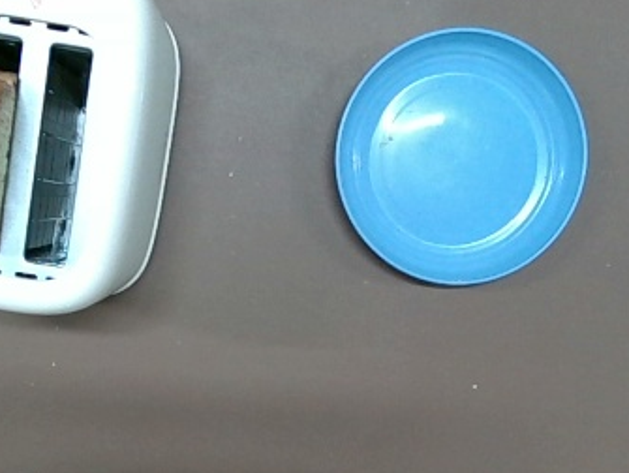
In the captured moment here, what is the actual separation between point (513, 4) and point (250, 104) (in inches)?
8.84

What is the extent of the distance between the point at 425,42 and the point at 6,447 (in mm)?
476

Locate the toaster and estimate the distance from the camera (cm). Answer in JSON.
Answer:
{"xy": [42, 119], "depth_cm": 43.0}

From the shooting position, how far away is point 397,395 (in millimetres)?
616

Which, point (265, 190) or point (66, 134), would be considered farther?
point (265, 190)

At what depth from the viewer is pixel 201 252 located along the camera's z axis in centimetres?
59.5

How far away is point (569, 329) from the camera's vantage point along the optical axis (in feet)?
2.061

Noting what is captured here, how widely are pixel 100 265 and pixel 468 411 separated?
0.349m

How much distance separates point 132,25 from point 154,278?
23.0cm

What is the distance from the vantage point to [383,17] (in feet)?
1.973

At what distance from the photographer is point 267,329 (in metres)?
0.603

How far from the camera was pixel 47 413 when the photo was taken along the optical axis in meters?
0.588

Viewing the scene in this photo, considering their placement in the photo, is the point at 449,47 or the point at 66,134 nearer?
the point at 66,134

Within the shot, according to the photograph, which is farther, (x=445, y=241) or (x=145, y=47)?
(x=445, y=241)

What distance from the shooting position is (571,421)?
2.076ft

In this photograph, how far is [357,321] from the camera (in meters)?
0.610

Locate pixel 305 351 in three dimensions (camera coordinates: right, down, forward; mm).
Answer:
(-9, 97, 607)

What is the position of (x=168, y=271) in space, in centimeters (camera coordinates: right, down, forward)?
(-12.1, 2.9, 59.3)
